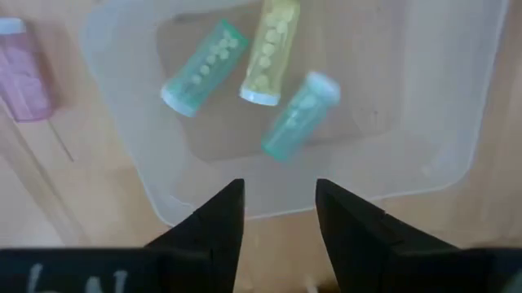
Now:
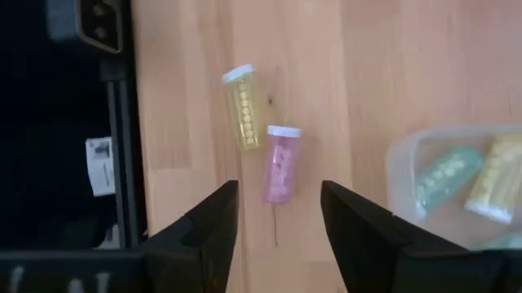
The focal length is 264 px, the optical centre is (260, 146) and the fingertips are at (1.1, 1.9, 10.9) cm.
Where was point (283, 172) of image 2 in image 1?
[36, 81]
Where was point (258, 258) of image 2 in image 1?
[59, 175]
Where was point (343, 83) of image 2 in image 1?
out of view
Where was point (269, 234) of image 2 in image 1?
[58, 150]
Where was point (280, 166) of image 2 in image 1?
[28, 74]
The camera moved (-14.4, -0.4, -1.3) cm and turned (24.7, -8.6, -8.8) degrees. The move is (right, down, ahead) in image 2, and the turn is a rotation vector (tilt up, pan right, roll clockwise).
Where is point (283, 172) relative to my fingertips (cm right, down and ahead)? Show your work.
In image 1: (36, 81)
Lens distortion: small
With the camera's turn undone = (36, 81) rotated by (-24.7, 8.6, 8.8) degrees = (105, 171)
Parallax in x = 105 - 283 = -178 px
Pixels from centre = 105 - 260 = -155 px
Depth = (focal length * move right - pixels from centre * move ahead) / parallax = (264 * (-14.4) - (-155) * (-1.3)) / (-178) = (-3801.6 - 201.5) / (-178) = -4003.1 / (-178) = 22.5 cm
Right of the camera = (x - centre x) * depth / focal length = (283 - 260) * 22.5 / 264 = 2.0 cm
Down from the camera = (y - centre y) * depth / focal length = (172 - 146) * 22.5 / 264 = 2.2 cm
From the fingertips = (right, down, depth) - fingertips = (2.0, 2.2, 22.5) - (1.1, 1.9, 10.9) = (0.9, 0.3, 11.6) cm
If I closed now, would that point be between the fingertips? no
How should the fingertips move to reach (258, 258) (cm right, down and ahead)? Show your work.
In image 1: (59, 175)
Lens distortion: small
With the camera's turn undone = (59, 175) rotated by (-24.7, 8.6, 8.8) degrees = (86, 263)
Parallax in x = 86 - 258 = -172 px
Pixels from centre = 86 - 260 = -174 px
Depth = (focal length * move right - pixels from centre * move ahead) / parallax = (264 * (-14.4) - (-174) * (-1.3)) / (-172) = (-3801.6 - 226.2) / (-172) = -4027.8 / (-172) = 23.4 cm
Right of the camera = (x - centre x) * depth / focal length = (258 - 260) * 23.4 / 264 = -0.2 cm
Down from the camera = (y - centre y) * depth / focal length = (258 - 146) * 23.4 / 264 = 9.9 cm
From the fingertips = (right, down, depth) - fingertips = (-0.2, 9.9, 23.4) - (1.1, 1.9, 10.9) = (-1.3, 8.0, 12.5) cm
If I closed now, would that point be between the fingertips? no
